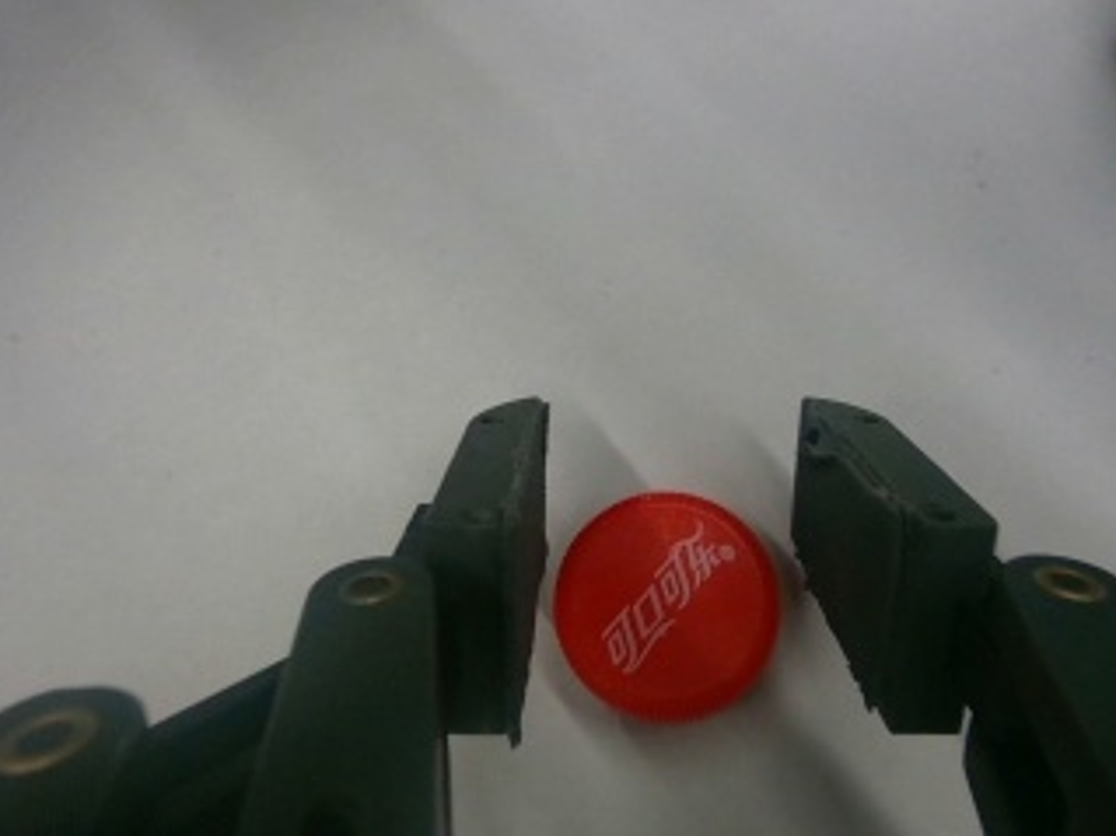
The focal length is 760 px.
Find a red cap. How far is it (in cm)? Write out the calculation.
Position in the image: (669, 589)
Endpoints: (554, 606), (778, 606)
Size in the image = 778 - 554 = 224 px
Actual size ≈ 2.7 cm
Distance from the camera = focal length * actual size / size in the image = 760 * 2.7 / 224 = 9.2 cm
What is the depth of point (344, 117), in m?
0.141
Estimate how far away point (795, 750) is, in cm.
10.0
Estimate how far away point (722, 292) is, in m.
0.122
